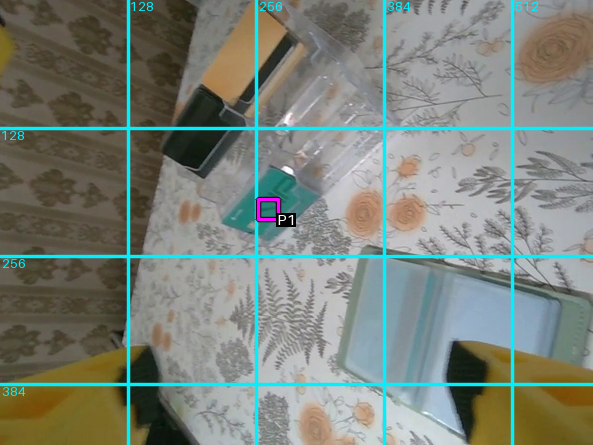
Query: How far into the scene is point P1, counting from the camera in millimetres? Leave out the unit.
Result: 366
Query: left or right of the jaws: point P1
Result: left
